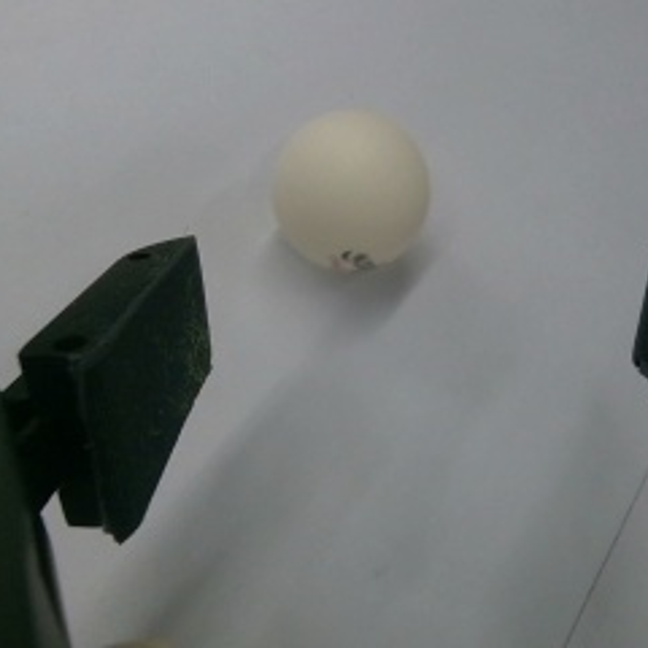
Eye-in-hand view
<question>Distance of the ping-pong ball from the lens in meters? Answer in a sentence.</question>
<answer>It's 0.131 metres away.</answer>
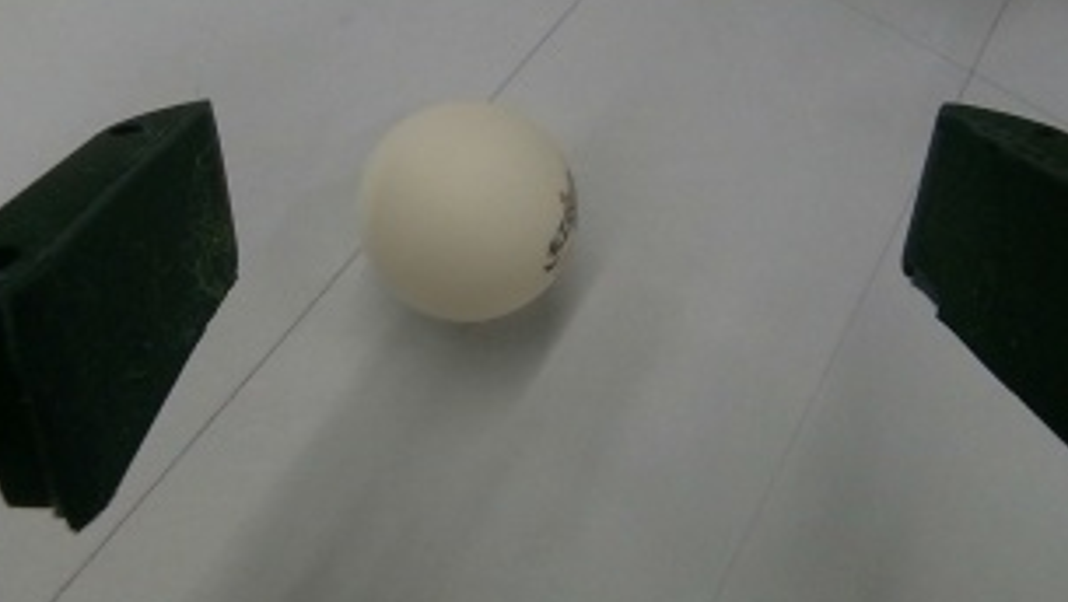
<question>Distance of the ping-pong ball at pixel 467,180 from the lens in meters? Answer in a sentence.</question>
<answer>It's 0.124 metres away.</answer>
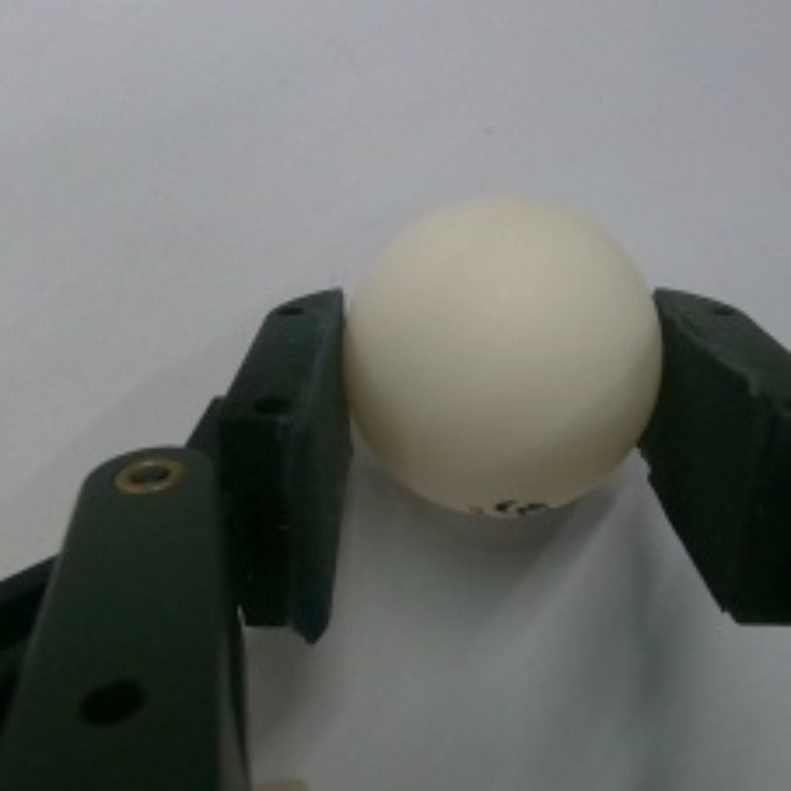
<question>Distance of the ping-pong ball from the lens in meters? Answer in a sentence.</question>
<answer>It's 0.073 metres away.</answer>
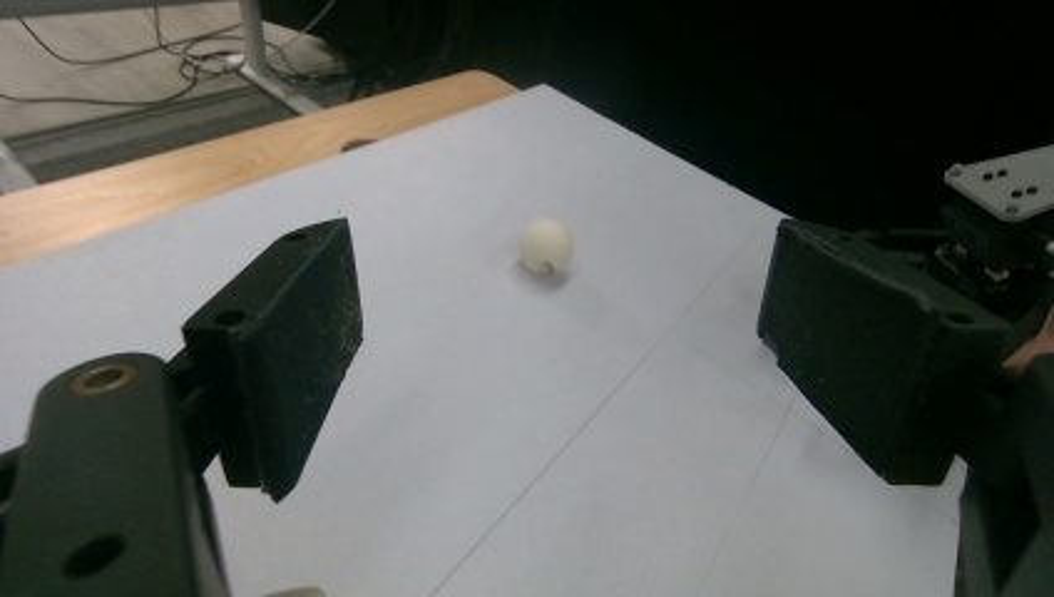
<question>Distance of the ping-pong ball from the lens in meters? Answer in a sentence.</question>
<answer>It's 0.371 metres away.</answer>
